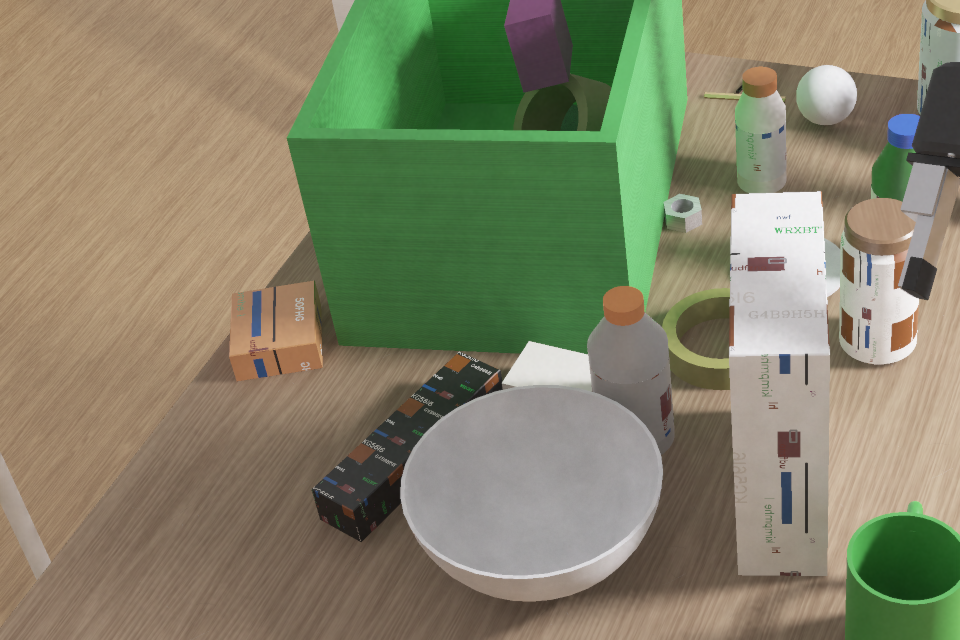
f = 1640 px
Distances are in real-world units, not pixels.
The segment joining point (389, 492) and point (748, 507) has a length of 0.28 m.
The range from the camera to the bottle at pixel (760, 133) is 1.46 m.
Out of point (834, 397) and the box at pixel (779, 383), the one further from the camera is point (834, 397).
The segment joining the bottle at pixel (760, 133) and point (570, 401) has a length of 0.36 m.
